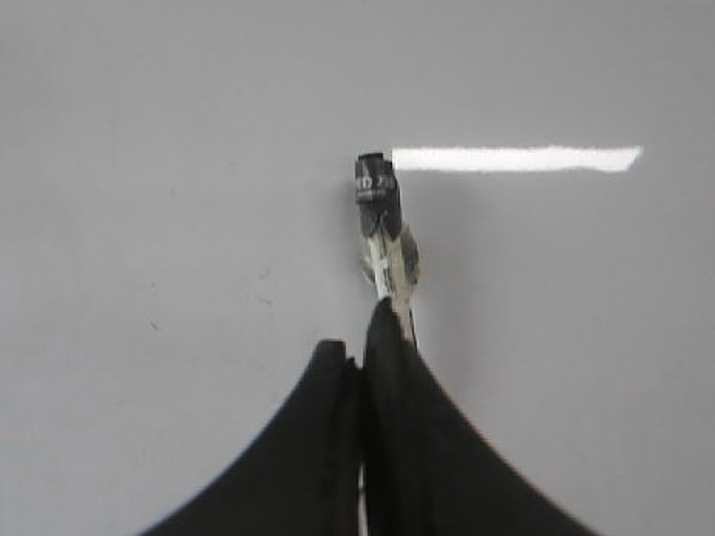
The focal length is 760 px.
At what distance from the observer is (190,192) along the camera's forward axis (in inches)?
15.23

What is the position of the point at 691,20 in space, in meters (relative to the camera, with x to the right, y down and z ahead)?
(0.172, -0.127, 0.383)

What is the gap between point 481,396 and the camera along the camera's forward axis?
1.320ft

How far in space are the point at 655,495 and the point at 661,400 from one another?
51 mm

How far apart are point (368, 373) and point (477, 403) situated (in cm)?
29.6

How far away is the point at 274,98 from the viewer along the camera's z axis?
1.255 ft

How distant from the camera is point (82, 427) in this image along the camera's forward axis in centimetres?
39.9

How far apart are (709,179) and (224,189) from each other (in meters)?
0.251

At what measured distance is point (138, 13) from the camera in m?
0.377

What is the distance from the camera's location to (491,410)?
40.4cm

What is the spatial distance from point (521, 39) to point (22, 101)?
0.833 ft

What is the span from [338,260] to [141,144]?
116 millimetres

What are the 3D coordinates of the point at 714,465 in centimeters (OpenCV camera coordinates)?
(18.9, 10.4, 40.9)

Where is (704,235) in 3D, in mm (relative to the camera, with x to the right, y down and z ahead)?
(182, -17, 395)

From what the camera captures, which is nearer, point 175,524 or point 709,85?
point 175,524

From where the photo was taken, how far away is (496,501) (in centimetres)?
7.7

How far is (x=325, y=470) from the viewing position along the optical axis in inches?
3.26

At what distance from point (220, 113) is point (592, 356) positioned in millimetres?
231

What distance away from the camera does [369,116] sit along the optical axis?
1.262 feet
